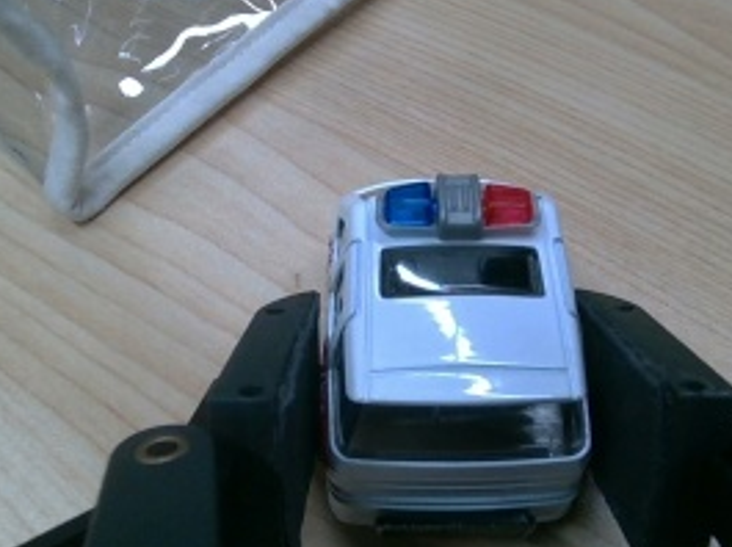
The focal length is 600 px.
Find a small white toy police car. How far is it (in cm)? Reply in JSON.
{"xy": [457, 407], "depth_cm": 7.3}
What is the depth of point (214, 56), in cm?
16.2
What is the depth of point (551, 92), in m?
0.154
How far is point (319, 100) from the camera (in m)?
0.153
